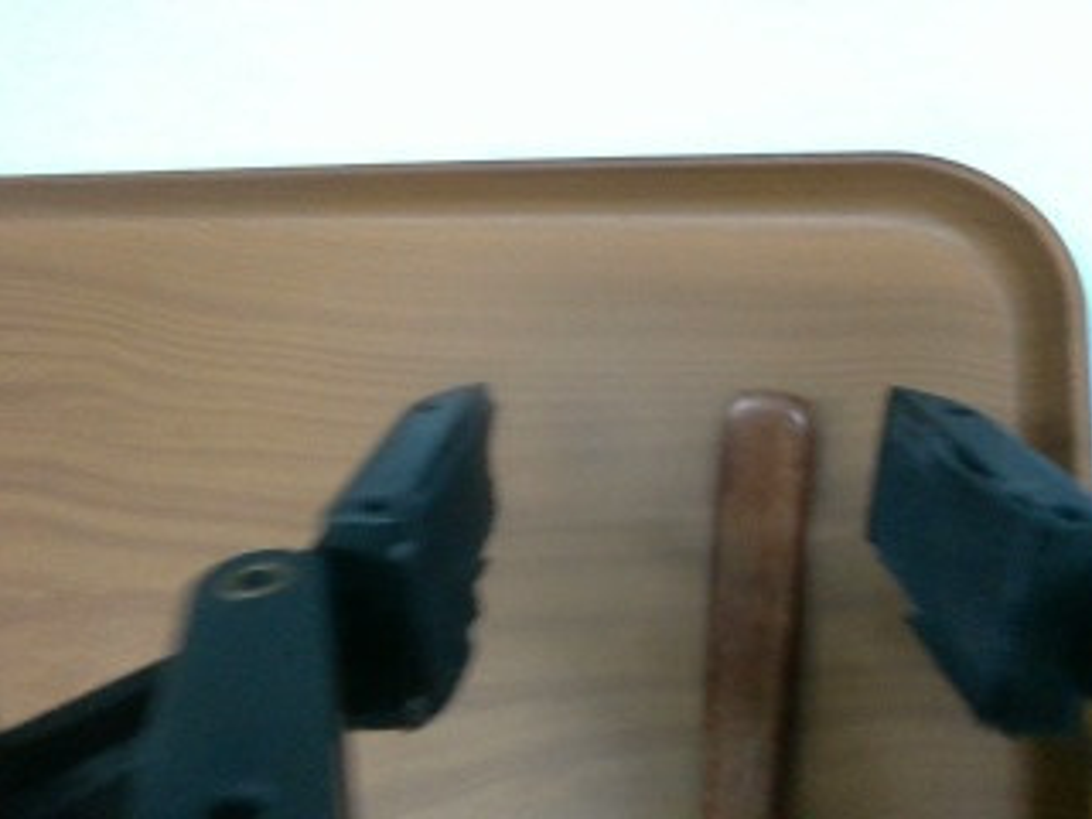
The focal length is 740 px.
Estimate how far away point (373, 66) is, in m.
0.220
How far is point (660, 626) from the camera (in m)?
0.135
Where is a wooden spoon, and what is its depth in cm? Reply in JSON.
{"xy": [759, 598], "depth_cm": 13.0}
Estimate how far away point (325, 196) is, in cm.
19.3
